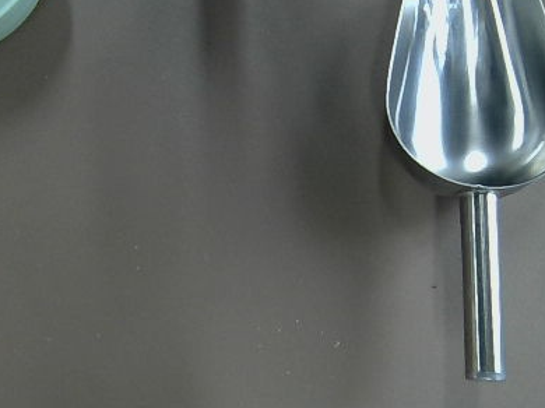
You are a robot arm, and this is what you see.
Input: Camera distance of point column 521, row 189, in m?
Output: 0.341 metres
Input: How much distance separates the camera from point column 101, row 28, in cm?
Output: 38.8 centimetres
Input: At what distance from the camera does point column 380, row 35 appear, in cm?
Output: 39.3 centimetres
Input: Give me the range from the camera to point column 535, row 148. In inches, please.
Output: 13.6 inches
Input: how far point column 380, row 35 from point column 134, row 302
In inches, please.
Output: 8.4 inches
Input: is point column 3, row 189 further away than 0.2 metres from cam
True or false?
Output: True
